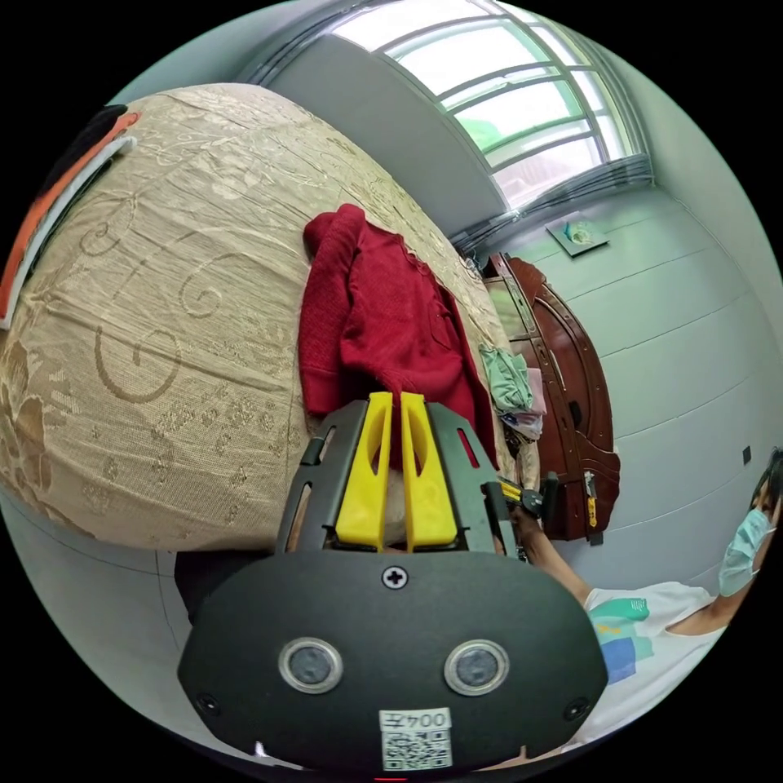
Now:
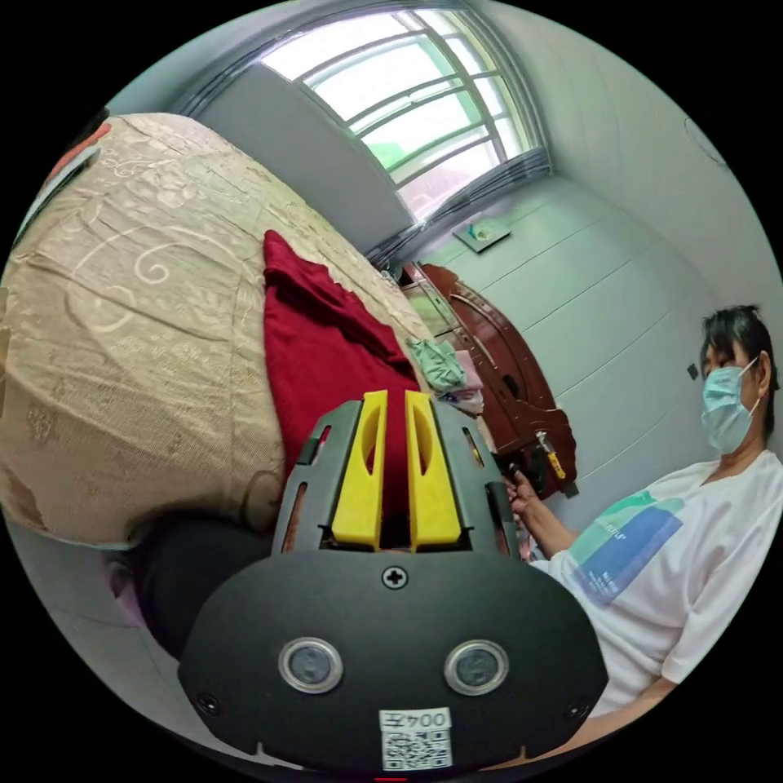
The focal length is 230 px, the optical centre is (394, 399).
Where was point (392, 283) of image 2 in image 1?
[475, 273]
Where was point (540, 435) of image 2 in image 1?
[587, 475]
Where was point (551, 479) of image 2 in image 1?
[582, 524]
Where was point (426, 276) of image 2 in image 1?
[513, 271]
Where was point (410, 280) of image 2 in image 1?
[495, 273]
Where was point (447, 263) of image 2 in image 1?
[537, 261]
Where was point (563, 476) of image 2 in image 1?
[594, 524]
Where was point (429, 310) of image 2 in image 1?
[509, 308]
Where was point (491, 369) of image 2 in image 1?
[559, 391]
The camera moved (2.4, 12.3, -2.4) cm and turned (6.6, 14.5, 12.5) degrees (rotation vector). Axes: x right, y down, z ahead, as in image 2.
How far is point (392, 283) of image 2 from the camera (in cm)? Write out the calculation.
In image 1: (475, 273)
Lens distortion: too large to triangulate
Depth ≈ 197.4 cm
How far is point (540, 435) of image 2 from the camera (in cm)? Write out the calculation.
In image 1: (587, 475)
Lens distortion: too large to triangulate
Depth ≈ 130.2 cm
